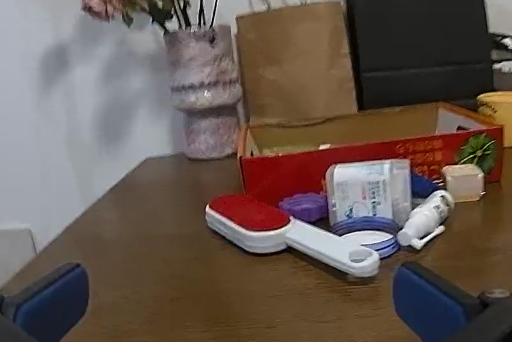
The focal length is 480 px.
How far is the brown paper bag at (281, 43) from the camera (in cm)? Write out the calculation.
True span ~ 20.6 cm
Edges: (238, 50), (346, 35)
Span in the image = sqrt((346 - 238)**2 + (50 - 35)**2) = 109 px
Depth = focal length * true span / span in the image = 480 * 20.6 / 109 = 90.7 cm
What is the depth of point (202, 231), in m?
0.53
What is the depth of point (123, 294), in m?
0.40
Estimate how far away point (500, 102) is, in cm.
67.8
